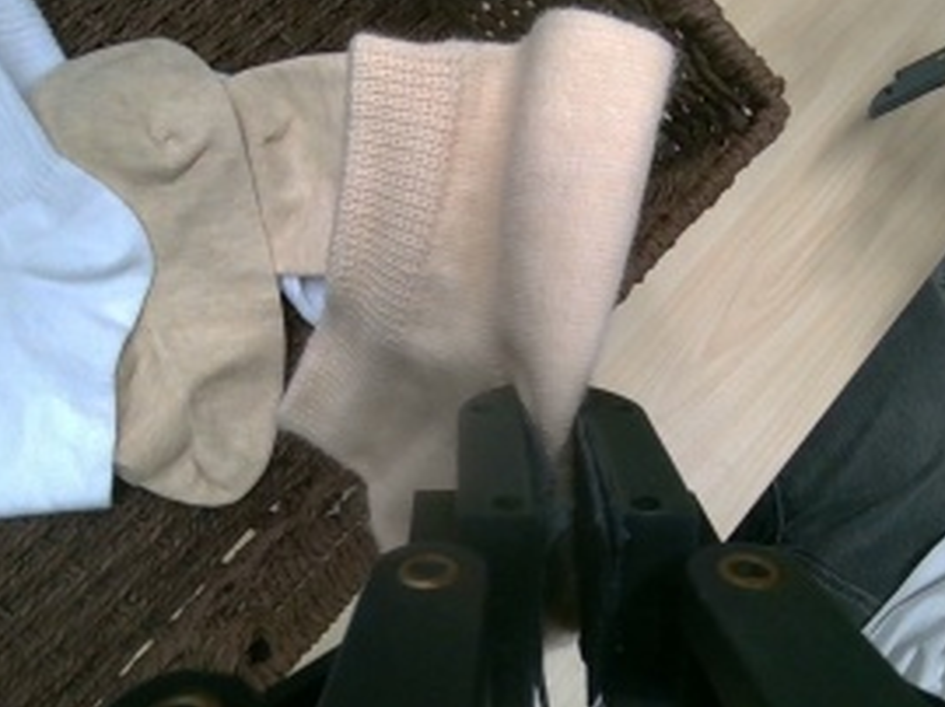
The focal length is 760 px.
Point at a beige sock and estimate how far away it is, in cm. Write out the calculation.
Position in the image: (131, 103)
Endpoints: (121, 48), (226, 502)
Apparent size = √((226 - 121)² + (502 - 48)²) = 466 px
Real size ≈ 16.4 cm
Distance from the camera = focal length · real size / apparent size = 760 · 16.4 / 466 = 26.7 cm
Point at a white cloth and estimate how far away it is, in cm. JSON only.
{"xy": [5, 260], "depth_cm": 25.8}
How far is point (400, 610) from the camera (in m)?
0.07
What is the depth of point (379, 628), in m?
0.06
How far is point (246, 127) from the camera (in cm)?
27.4
